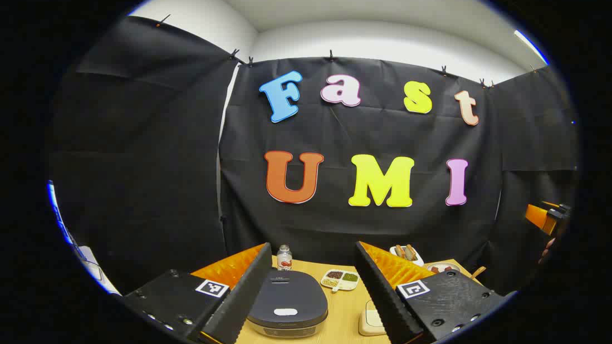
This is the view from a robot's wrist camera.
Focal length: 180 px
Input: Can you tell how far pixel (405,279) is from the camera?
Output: That's 7.0 cm.
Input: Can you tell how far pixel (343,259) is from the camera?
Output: That's 87.0 cm.
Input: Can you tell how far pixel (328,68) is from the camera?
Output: That's 94.2 cm.
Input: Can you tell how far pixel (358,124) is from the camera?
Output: That's 91.7 cm.
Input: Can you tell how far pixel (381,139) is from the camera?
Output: That's 89.5 cm.
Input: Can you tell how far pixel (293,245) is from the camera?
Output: That's 91.2 cm.
